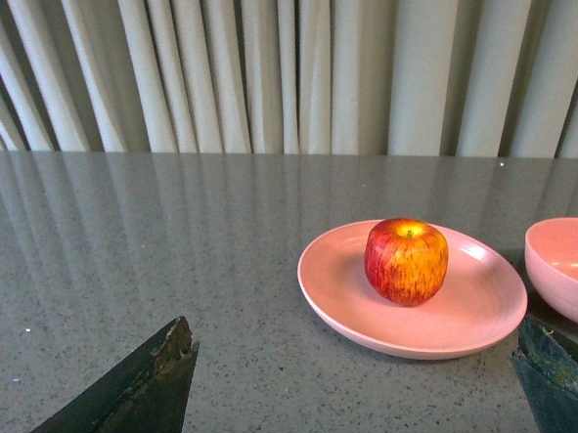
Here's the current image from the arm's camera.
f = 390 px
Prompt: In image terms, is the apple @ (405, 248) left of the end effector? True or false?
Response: False

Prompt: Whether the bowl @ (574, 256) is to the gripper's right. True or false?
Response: True

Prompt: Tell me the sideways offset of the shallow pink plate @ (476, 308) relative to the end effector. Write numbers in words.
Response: Right thirteen centimetres

